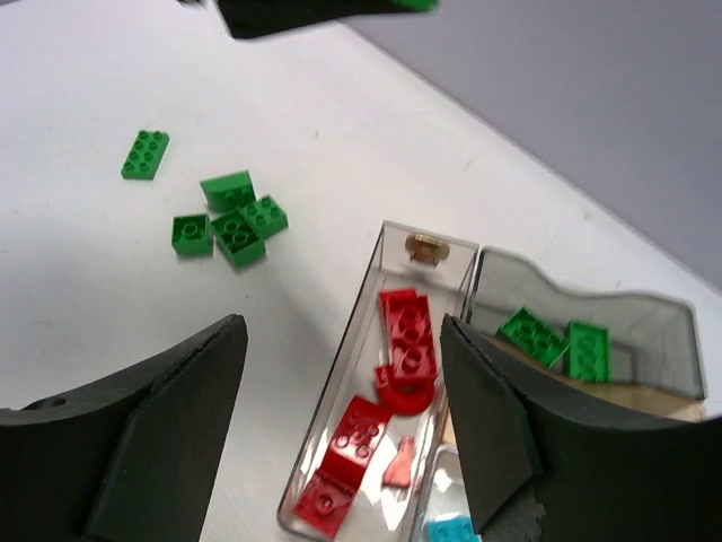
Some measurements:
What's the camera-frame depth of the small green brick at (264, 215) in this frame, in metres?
0.418 metres
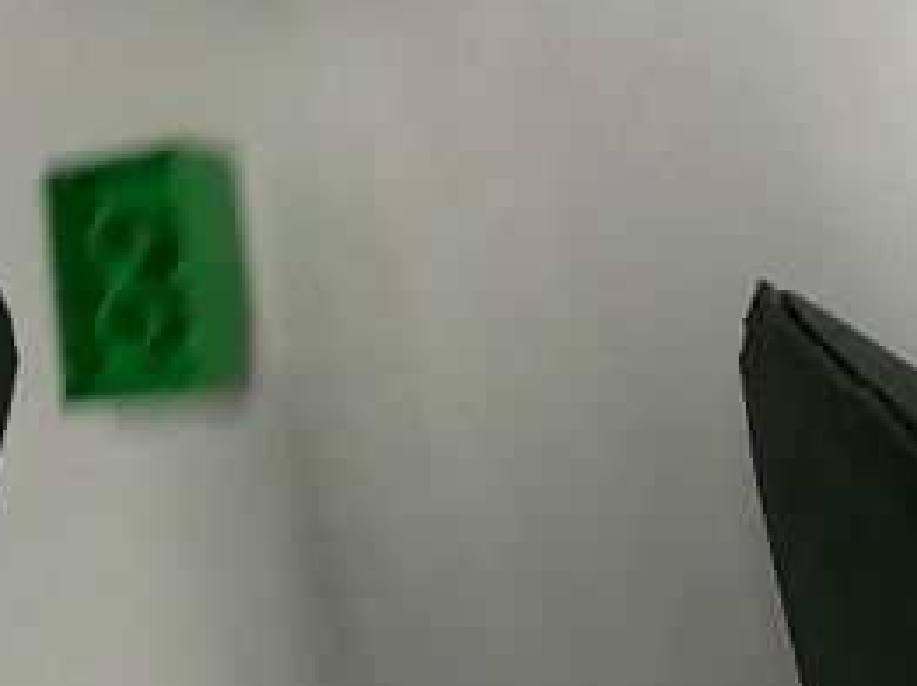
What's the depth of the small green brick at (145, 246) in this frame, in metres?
0.261 metres
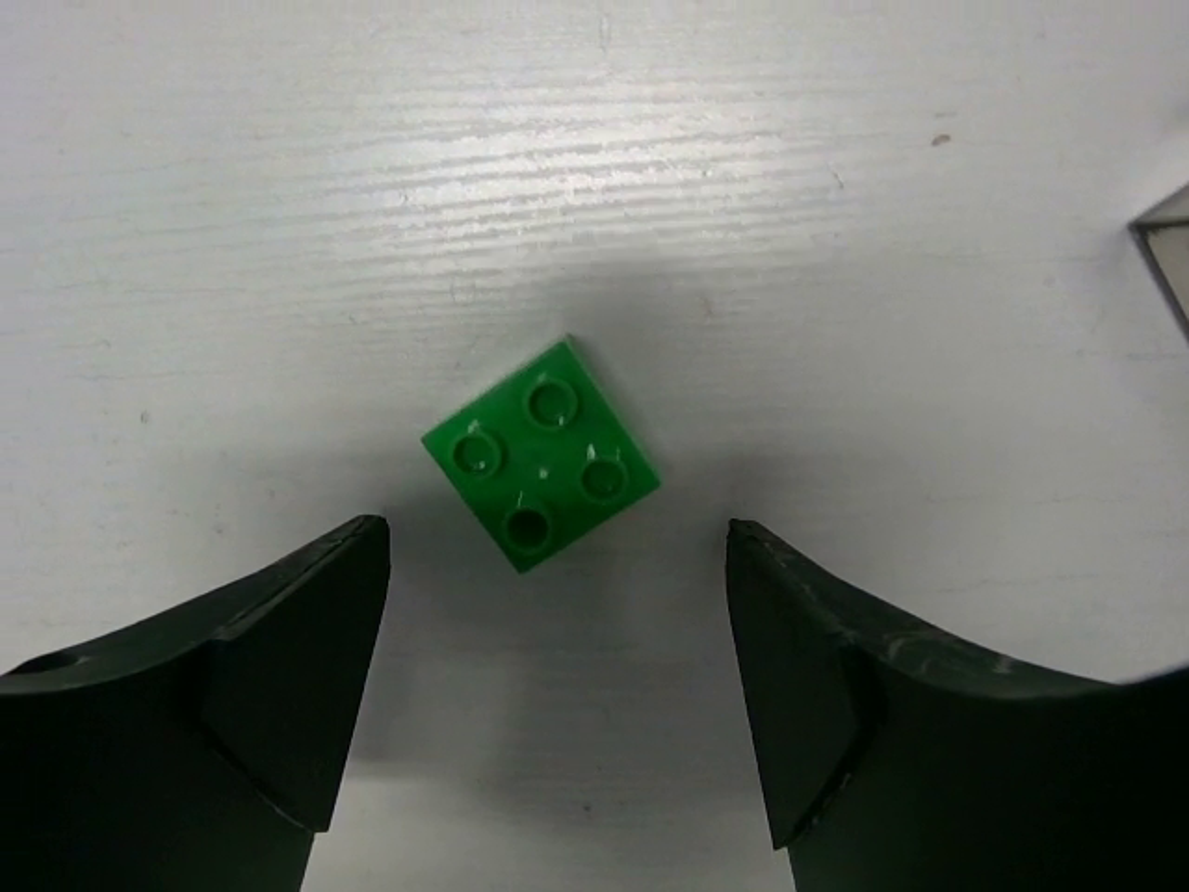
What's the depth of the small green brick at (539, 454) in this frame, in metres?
0.130 metres
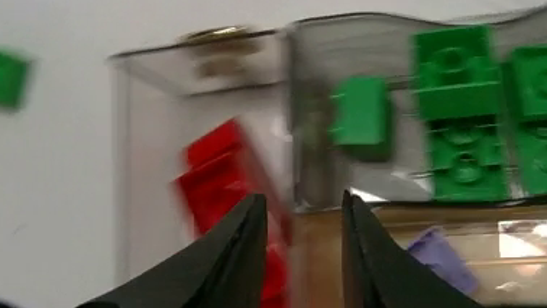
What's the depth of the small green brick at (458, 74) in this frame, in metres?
0.217 metres
